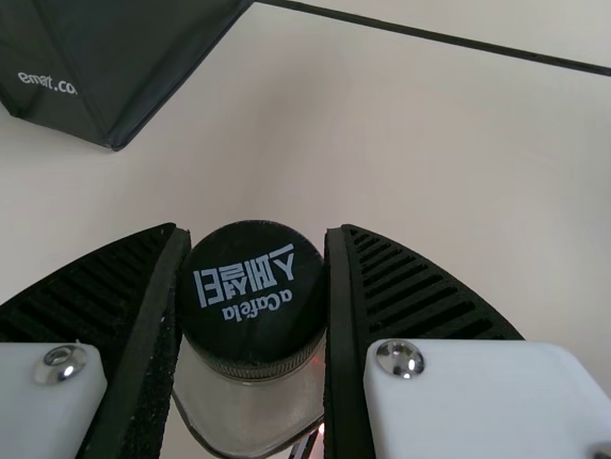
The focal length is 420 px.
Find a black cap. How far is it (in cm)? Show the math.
Pixel: (252, 298)
Edge pixels: (252, 221), (252, 378)
Size in the image = 378 - 221 = 157 px
Real size: about 4.0 cm
Distance = focal length * real size / size in the image = 420 * 4.0 / 157 = 10.7 cm
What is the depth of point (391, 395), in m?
0.062
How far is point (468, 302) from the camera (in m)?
0.087
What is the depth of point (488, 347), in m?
0.069
